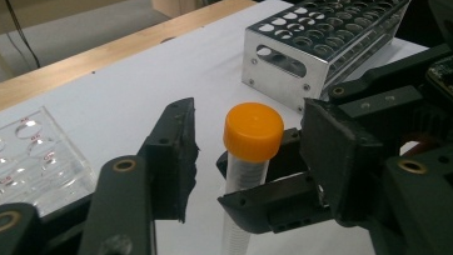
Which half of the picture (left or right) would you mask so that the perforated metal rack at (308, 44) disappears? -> Right.
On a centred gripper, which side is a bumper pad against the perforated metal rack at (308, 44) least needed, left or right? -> Left.
